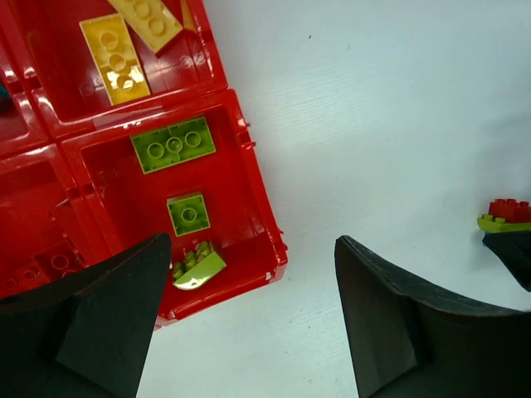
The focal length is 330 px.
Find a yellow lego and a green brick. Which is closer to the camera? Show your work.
Yellow lego: pixel (105, 33), depth ~ 24.2 cm
Green brick: pixel (185, 141), depth ~ 27.4 cm
Comparison: 24.2 < 27.4
Closer: yellow lego
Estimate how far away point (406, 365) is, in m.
0.073
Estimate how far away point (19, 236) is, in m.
0.275
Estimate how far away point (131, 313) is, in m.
0.106
